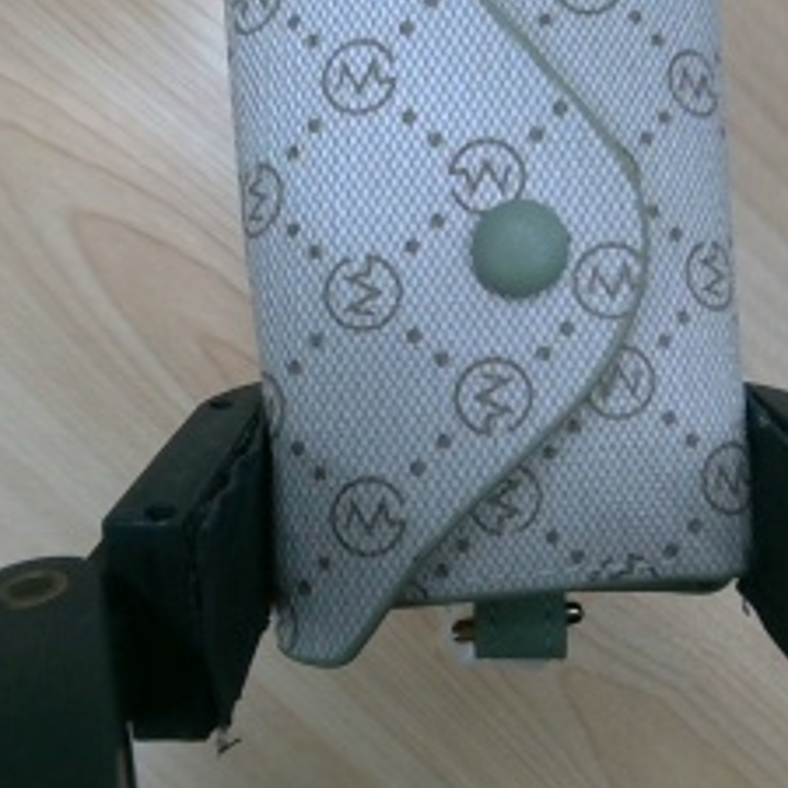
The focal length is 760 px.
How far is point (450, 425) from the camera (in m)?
0.08
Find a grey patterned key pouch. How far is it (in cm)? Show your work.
Position in the image: (478, 113)
Edge pixels: (261, 316), (730, 285)
Span in the image = sqrt((730 - 261)^2 + (316 - 285)^2) = 470 px
Real span: about 5.3 cm
Distance from the camera = focal length * real span / span in the image = 760 * 5.3 / 470 = 8.6 cm
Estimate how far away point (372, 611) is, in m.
0.08
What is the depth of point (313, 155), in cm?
8.1
